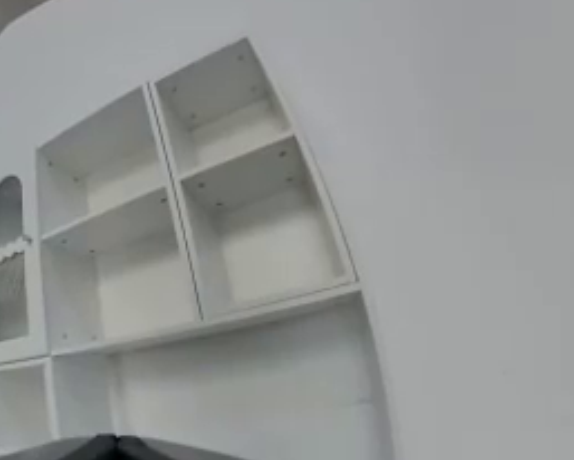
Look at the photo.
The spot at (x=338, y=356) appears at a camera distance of 81.6 centimetres.
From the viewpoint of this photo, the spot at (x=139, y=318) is 87.3 centimetres away.
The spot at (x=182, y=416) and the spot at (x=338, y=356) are 44.3 centimetres apart.
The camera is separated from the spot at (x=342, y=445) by 75.2 centimetres.
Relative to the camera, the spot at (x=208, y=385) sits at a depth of 83.2 centimetres.
